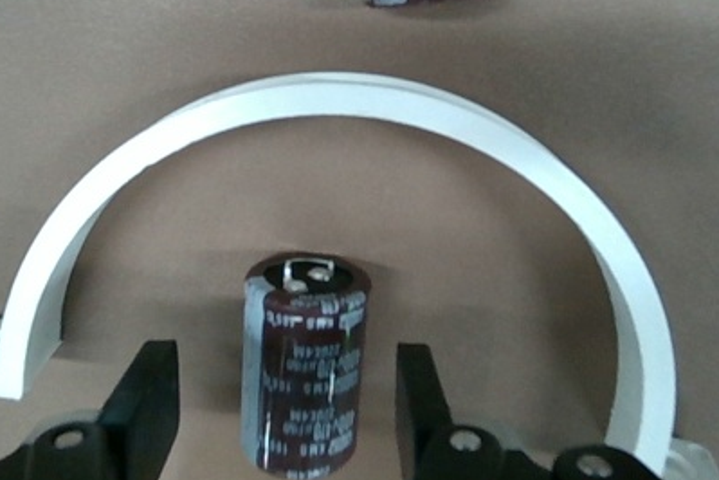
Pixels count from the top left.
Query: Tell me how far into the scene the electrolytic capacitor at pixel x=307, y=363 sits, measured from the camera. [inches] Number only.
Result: 6.3
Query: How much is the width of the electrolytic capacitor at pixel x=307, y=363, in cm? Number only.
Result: 2.8
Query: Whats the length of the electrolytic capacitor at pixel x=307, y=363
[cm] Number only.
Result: 5.3
